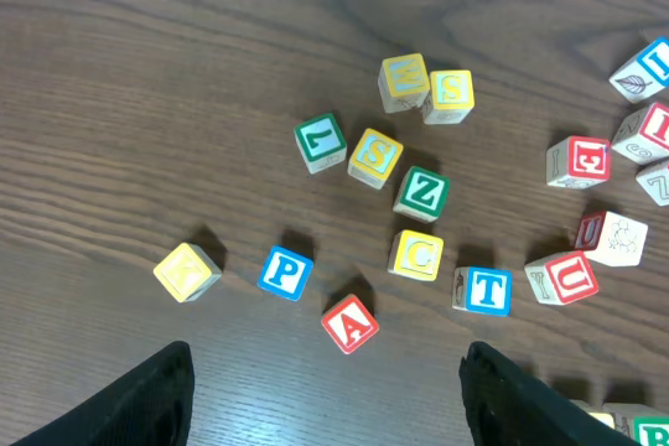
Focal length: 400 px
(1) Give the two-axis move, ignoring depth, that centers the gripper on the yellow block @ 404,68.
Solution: Approximately 60 mm right and 44 mm up.
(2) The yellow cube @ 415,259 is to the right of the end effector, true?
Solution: Yep.
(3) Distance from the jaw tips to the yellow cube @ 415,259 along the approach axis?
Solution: Around 168 mm to go.
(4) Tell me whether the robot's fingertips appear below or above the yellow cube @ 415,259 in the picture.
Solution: The robot's fingertips appear below the yellow cube @ 415,259 in the picture.
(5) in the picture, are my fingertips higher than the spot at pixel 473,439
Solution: Yep.
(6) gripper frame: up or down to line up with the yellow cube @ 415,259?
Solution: You'd move down.
